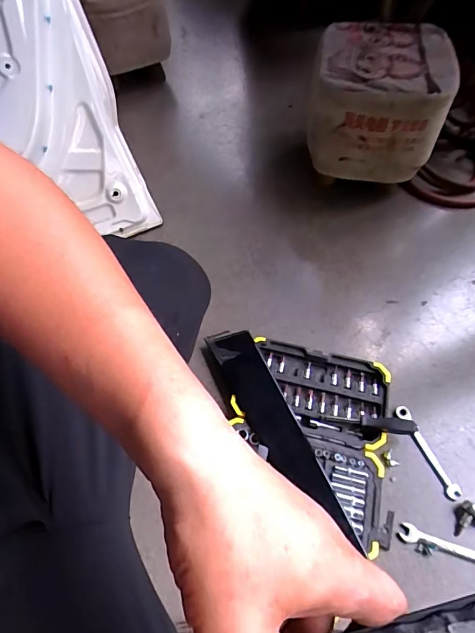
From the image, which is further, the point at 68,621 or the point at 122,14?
the point at 122,14

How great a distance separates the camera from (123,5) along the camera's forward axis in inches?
40.39

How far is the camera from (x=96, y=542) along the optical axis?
12.12 inches

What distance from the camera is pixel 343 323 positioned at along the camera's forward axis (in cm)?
80.5

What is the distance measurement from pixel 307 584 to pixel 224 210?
948 mm

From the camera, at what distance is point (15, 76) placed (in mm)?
659

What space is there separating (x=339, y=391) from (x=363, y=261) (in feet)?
1.09

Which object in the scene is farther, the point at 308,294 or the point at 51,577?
the point at 308,294

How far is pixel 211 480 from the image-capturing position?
6.74 inches

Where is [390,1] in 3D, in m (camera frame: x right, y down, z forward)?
(0.582, -1.201, 1.526)

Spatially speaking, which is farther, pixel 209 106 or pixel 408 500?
pixel 209 106

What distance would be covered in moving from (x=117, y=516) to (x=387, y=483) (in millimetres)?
463

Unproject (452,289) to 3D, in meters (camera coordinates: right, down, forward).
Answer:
(0.447, -0.055, 0.832)

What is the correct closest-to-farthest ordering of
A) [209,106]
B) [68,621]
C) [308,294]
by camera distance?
[68,621] → [308,294] → [209,106]

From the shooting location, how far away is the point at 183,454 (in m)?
0.17

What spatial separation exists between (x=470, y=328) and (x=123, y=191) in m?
0.78

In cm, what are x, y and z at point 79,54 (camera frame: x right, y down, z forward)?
(-30.2, -50.2, 76.8)

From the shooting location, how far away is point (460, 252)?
0.88 metres

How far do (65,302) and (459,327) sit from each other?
31.17 inches

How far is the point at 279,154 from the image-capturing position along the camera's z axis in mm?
1075

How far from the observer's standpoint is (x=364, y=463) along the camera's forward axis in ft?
2.05

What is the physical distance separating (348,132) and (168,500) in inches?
34.20

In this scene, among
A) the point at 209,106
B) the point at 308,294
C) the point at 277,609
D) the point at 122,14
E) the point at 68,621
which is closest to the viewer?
the point at 277,609
